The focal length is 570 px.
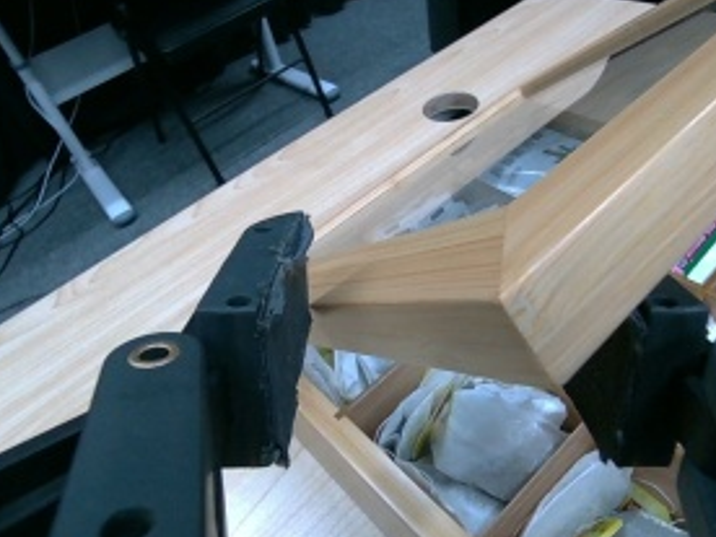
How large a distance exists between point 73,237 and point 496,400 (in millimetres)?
1753

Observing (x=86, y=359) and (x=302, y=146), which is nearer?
(x=86, y=359)

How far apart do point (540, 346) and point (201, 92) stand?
233.6cm

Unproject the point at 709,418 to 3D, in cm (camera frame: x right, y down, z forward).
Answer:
(4.6, 2.0, 7.1)

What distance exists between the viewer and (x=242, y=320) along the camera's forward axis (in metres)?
0.079

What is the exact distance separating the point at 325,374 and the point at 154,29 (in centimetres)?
157.5

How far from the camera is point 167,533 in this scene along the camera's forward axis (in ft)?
0.162

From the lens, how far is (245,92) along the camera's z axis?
6.987ft

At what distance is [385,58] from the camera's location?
211.0 cm

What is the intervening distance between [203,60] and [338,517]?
2264mm

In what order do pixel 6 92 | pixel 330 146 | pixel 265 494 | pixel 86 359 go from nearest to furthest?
pixel 265 494 < pixel 86 359 < pixel 330 146 < pixel 6 92

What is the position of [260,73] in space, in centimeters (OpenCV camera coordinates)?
(-37.5, -75.8, 221.8)

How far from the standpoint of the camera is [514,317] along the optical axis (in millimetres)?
69

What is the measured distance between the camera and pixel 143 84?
2.070 metres

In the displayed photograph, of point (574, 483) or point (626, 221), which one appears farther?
point (574, 483)

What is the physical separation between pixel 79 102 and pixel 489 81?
1.843 metres

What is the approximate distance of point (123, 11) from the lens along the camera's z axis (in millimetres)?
1439

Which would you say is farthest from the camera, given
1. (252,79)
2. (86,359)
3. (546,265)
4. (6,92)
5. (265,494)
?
(252,79)

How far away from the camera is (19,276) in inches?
64.18

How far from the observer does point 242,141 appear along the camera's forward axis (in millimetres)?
1887

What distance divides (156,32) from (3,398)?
1.419 metres

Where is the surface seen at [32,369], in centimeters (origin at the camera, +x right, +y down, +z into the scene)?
(-21.4, 6.7, 38.0)

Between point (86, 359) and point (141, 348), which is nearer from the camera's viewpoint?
point (141, 348)
